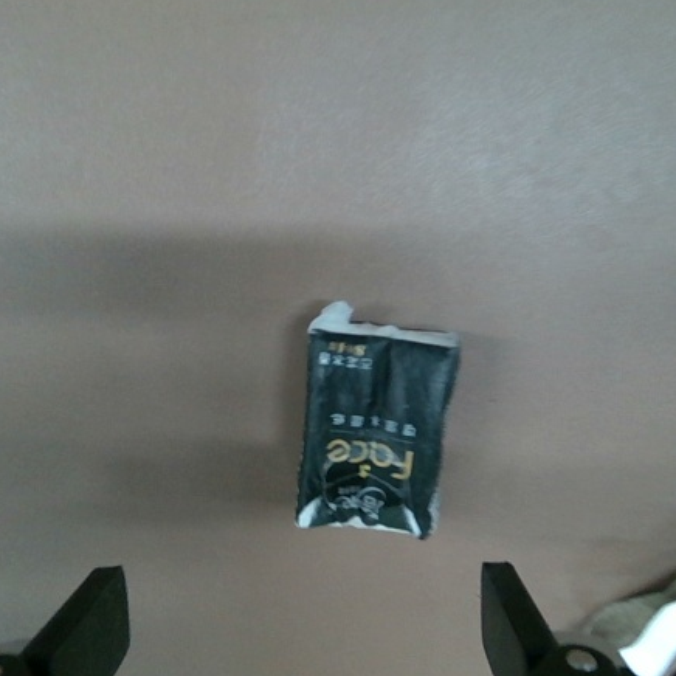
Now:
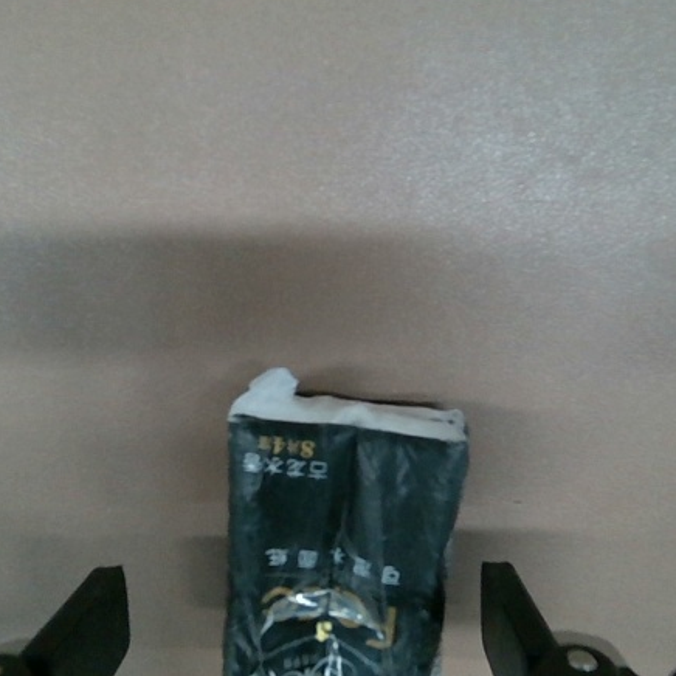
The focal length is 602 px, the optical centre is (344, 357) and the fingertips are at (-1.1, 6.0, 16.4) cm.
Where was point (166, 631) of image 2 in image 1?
[246, 489]
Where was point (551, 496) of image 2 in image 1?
[514, 397]
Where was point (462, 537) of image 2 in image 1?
[455, 422]
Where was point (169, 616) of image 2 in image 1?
[248, 480]
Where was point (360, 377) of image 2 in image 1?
[390, 312]
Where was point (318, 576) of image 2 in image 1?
[363, 433]
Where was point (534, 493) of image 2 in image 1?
[503, 394]
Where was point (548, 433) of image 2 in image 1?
[513, 353]
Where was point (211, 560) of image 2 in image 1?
[280, 447]
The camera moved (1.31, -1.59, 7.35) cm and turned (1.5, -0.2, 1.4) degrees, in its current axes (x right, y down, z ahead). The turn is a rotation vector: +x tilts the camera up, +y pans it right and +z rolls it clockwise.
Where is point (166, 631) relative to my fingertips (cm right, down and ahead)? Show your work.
Same point in image 1: (246, 489)
Lens distortion: small
With the camera's turn undone = (246, 489) rotated by (-1.5, 0.2, -1.4) degrees = (251, 508)
Shift in y = 508 - 631 = -123 px
Pixels from centre = 508 - 357 = 151 px
Depth = (focal length * move down - pixels from centre * move ahead) / shift = (602 * (-1.59) - 151 * 7.35) / (-123) = (-957.18 - 1109.85) / (-123) = -2067.03 / (-123) = 16.8 cm
Right of the camera = (x - centre x) * depth / focal length = (166 - 344) * 16.8 / 602 = -5.0 cm
Down from the camera = (y - centre y) * depth / focal length = (631 - 357) * 16.8 / 602 = 7.6 cm
From the fingertips = (right, down, depth) - fingertips = (-5.0, 7.6, 16.8) - (-1.1, 6.0, 16.4) = (-3.9, 1.6, 0.4) cm
Between the fingers? maybe
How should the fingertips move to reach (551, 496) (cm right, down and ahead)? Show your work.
Same point in image 1: (514, 397)
Lens distortion: small
With the camera's turn undone = (514, 397) rotated by (-1.5, 0.2, -1.4) degrees = (518, 409)
Shift in y = 409 - 496 = -87 px
Pixels from centre = 409 - 357 = 52 px
Depth = (focal length * move down - pixels from centre * move ahead) / shift = (602 * (-1.59) - 52 * 7.35) / (-87) = (-957.18 - 382.2) / (-87) = -1339.38 / (-87) = 15.4 cm
Right of the camera = (x - centre x) * depth / focal length = (551 - 344) * 15.4 / 602 = 5.3 cm
Down from the camera = (y - centre y) * depth / focal length = (496 - 357) * 15.4 / 602 = 3.6 cm
From the fingertips = (right, down, depth) - fingertips = (5.3, 3.6, 15.4) - (-1.1, 6.0, 16.4) = (6.4, -2.4, -1.0) cm
Between the fingers? no
